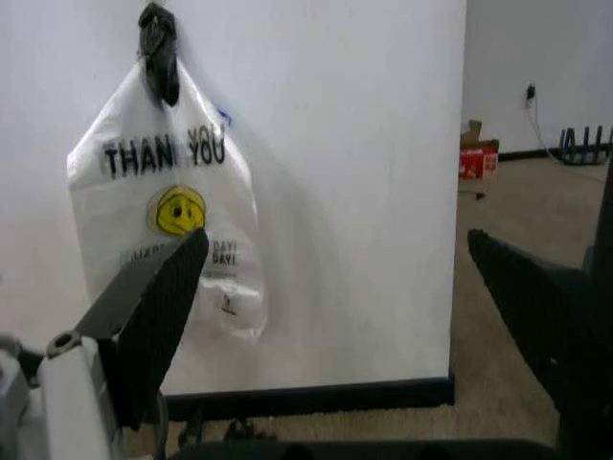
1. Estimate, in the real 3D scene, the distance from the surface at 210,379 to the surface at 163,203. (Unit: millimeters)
Approximately 303 millimeters
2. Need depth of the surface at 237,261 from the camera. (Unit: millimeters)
Approximately 526 millimeters
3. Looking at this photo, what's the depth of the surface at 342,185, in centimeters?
Approximately 56.8 centimeters
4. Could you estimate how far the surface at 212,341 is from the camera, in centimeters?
Approximately 64.7 centimeters
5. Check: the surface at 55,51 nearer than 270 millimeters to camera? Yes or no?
No
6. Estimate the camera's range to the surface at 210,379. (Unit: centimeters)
Approximately 66.9 centimeters
